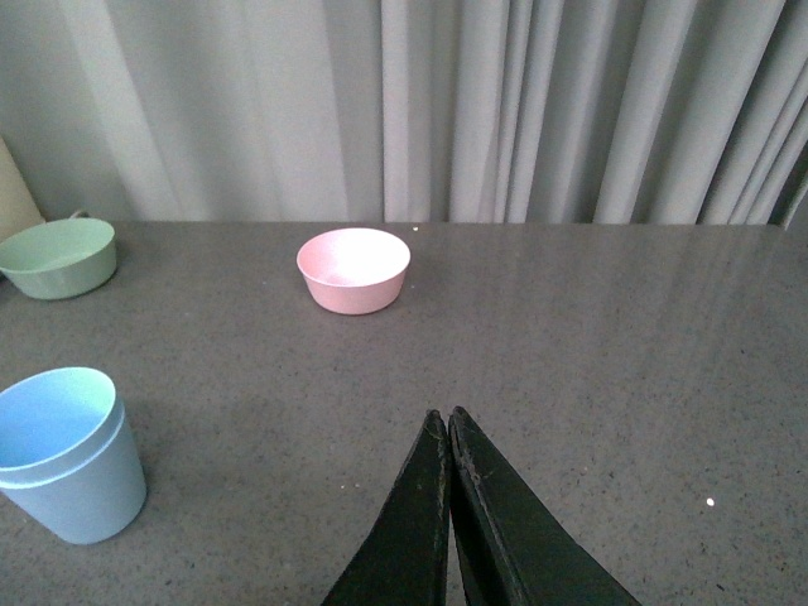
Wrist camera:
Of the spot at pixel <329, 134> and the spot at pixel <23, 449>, the spot at pixel <329, 134> is higher.
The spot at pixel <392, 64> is two hundred eight millimetres above the table.
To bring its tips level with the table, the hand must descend two hundred thirty-seven millimetres.
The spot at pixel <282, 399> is zero millimetres above the table.
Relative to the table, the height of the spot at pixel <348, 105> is one hundred sixty-one millimetres.
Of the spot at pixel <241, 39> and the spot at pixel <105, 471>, the spot at pixel <241, 39> is higher.
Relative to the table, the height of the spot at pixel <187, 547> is zero millimetres.
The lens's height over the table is three hundred thirteen millimetres.
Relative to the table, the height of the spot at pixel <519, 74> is two hundred one millimetres.
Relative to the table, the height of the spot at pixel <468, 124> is one hundred thirty-nine millimetres.
